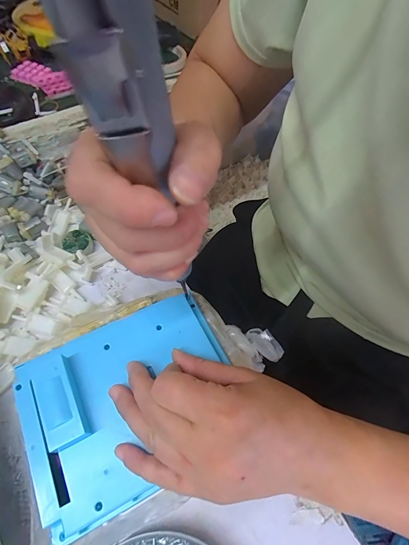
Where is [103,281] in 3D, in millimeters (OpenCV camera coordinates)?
(-113, 11, 320)

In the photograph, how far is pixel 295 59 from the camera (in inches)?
8.95

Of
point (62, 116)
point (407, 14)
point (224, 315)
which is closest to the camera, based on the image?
point (407, 14)

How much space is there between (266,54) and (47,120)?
341 millimetres

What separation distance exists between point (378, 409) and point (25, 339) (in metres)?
0.415

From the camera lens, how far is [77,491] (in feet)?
0.588

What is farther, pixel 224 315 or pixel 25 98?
pixel 25 98

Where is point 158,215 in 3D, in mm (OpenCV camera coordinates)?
(-21, -25, 130)

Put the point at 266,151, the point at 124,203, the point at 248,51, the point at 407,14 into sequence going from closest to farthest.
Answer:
the point at 124,203, the point at 407,14, the point at 248,51, the point at 266,151

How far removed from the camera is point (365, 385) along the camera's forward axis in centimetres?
37.2

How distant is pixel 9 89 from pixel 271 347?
0.517 metres

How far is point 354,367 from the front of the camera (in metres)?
0.380

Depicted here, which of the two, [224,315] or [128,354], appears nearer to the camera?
[128,354]

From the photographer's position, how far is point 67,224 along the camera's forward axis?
350 millimetres

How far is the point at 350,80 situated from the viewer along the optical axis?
0.193 meters

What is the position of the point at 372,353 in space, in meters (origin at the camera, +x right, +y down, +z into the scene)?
(0.216, 0.107, 0.377)

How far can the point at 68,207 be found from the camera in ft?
1.191

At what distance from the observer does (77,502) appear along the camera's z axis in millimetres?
176

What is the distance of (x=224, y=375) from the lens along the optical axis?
0.198m

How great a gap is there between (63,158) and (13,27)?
33.4 centimetres

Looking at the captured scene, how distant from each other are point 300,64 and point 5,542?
16.57 inches

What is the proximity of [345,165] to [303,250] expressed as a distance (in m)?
0.094

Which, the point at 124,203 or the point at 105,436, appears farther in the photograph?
the point at 105,436
